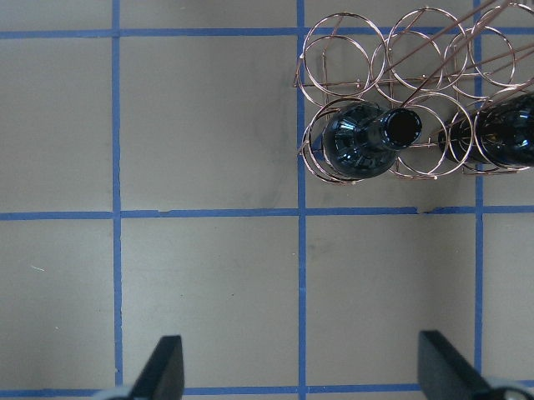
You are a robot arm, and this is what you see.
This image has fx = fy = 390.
The separation between the fingertips and the bottle at (x=364, y=137) measures 7.9 in.
